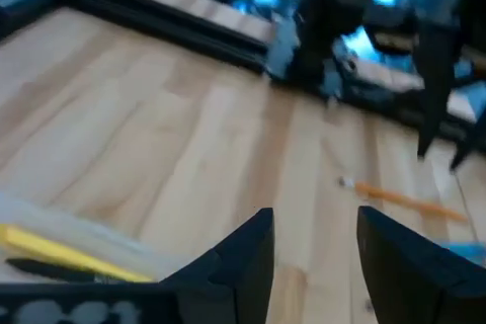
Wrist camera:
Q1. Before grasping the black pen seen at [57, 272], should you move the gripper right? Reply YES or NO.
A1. NO

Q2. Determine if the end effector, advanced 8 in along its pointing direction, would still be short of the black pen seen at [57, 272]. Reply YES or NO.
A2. NO

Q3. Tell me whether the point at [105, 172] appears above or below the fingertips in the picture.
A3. above

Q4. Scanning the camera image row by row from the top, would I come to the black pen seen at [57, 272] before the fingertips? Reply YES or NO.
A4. NO

